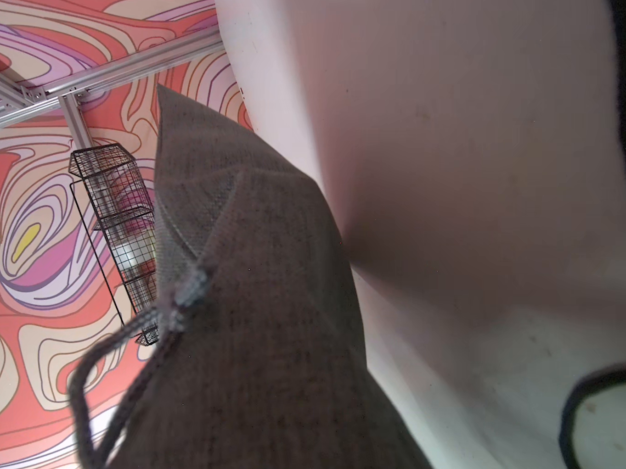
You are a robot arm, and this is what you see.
viewer distance to pixel (47,308) (centimeters)	65.0
pixel (483,179) camera distance (centimeters)	10.8
range to pixel (583,26) (centimeters)	6.9
pixel (299,406) distance to camera (centimeters)	6.6
pixel (556,373) depth (centimeters)	10.8
pixel (601,92) distance from lens (centimeters)	7.0
pixel (549,229) depth (from camera) (centimeters)	9.2
distance between pixel (556,373) and pixel (483,179) (centimeters)	6.2
